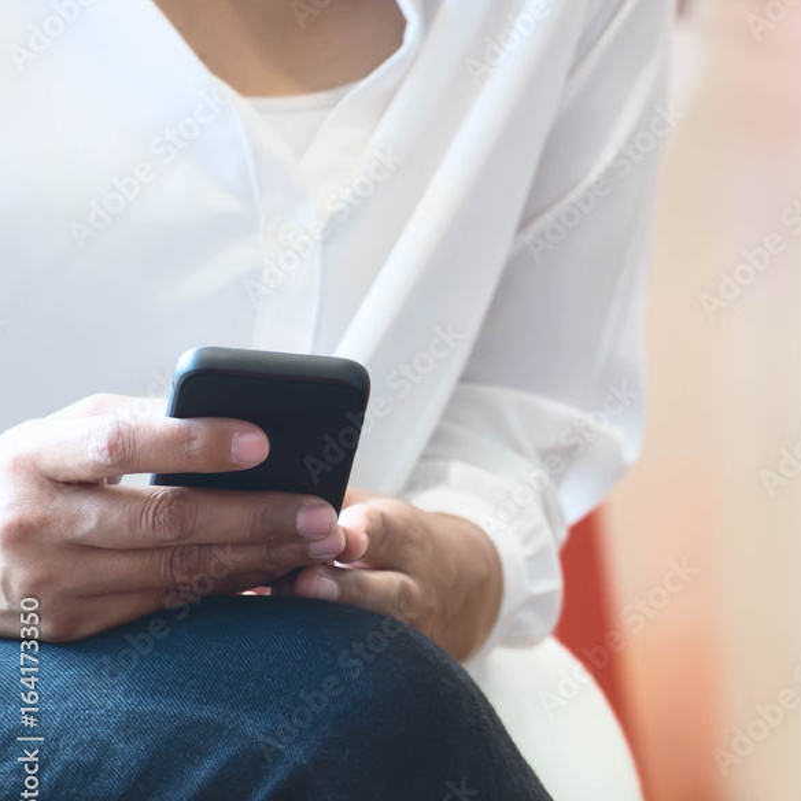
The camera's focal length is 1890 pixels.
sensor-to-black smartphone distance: 66.4 cm
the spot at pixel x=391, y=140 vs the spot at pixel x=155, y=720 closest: the spot at pixel x=155, y=720
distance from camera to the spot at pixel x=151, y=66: 82.2 cm
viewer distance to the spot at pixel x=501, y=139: 91.6 cm
